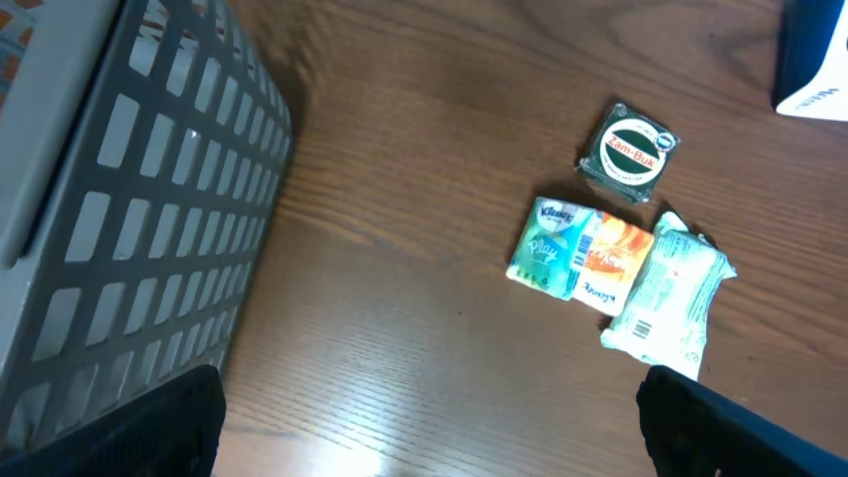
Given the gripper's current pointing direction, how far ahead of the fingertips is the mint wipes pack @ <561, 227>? 241mm or so.
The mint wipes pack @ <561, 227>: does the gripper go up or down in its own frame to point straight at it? Go down.
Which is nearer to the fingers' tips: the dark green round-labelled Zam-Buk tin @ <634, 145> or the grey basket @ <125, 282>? It would be the grey basket.
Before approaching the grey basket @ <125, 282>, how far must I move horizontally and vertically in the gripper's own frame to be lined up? You'd move 131mm left and 26mm down.
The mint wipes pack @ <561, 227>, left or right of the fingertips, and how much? Around 106mm right.
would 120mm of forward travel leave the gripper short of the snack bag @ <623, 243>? Yes
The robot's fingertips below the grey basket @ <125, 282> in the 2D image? Yes.
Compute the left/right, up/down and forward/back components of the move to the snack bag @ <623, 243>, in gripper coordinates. Shift 160mm right, 85mm down and 243mm forward.
